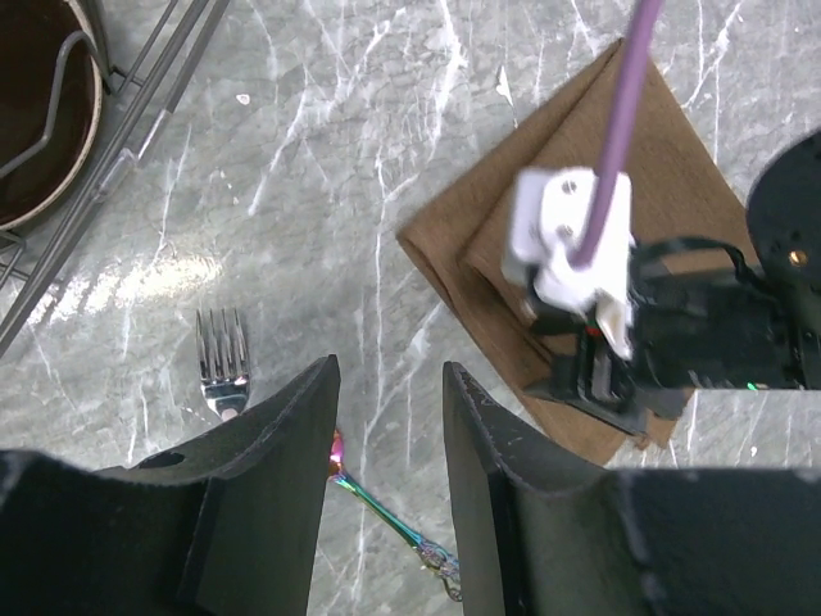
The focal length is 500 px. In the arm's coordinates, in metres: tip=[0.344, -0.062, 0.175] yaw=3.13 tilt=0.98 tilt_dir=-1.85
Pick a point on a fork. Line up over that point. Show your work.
Fork: pixel (221, 339)
Where the gripper would land: (301, 351)
Gap right in the image ≈ -0.045 m
Gap up in the image ≈ 0.006 m
Image right, in the arm's axes = (cos(yaw), sin(yaw)) = (cos(3.13), sin(3.13)) = (-1.000, 0.012)
Image up, in the arm's axes = (-sin(yaw), cos(yaw)) = (-0.012, -1.000)
Move = gap right × image right + gap up × image up = -0.045 × (-1.000, 0.012) + 0.006 × (-0.012, -1.000) = (0.045, -0.007) m
Target = tip + move = (0.344, -0.062) + (0.045, -0.007) = (0.389, -0.069) m
Length of the move = √(0.045² + (-0.007)²) = 0.046 m
Lined up before the move (within 0.02 m)? 0.046 ≥ 0.02, so no
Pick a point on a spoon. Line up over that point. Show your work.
Spoon: pixel (434, 557)
Where the gripper would land: (301, 351)
Gap right in the image ≈ 0.092 m
Gap up in the image ≈ -0.137 m
Image right, in the arm's axes = (cos(yaw), sin(yaw)) = (cos(3.13), sin(3.13)) = (-1.000, 0.012)
Image up, in the arm's axes = (-sin(yaw), cos(yaw)) = (-0.012, -1.000)
Move = gap right × image right + gap up × image up = 0.092 × (-1.000, 0.012) + (-0.137) × (-0.012, -1.000) = (-0.090, 0.138) m
Target = tip + move = (0.344, -0.062) + (-0.090, 0.138) = (0.254, 0.076) m
Length of the move = √((-0.090)² + 0.138²) = 0.165 m
Lined up before the move (within 0.02 m)? 0.165 ≥ 0.02, so no
